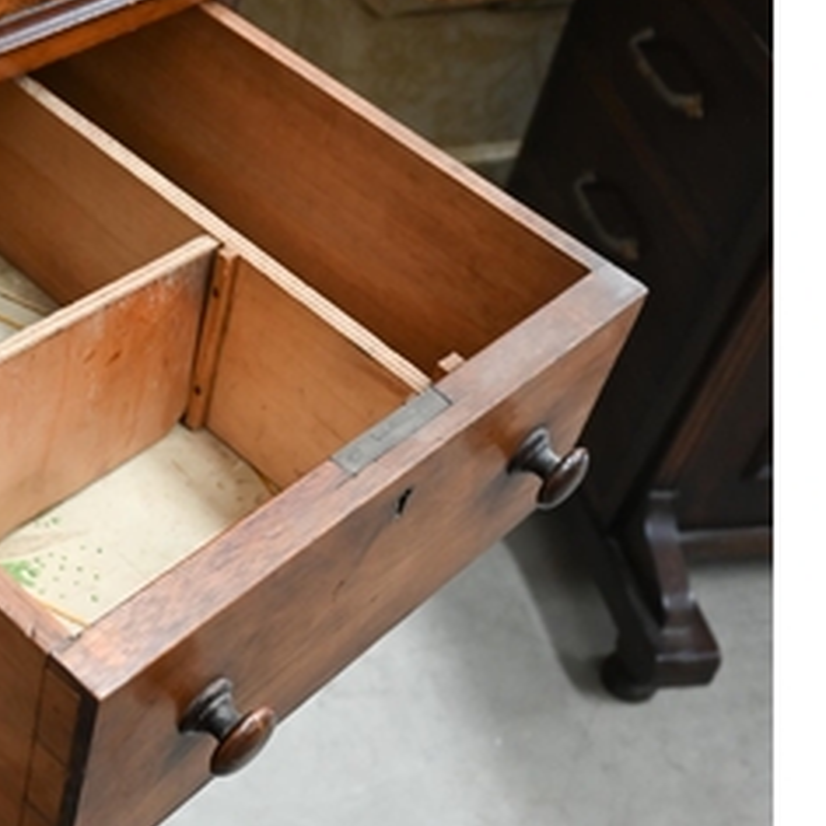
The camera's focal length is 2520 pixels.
The distance between the lens and the carved wooden leg at (645, 600) is 1.631 metres.
The distance between the lens and the dark wood chest of drawers is 1.522 metres.
The distance between the lens and the open wooden drawer at (85, 365) is 1.098 metres.
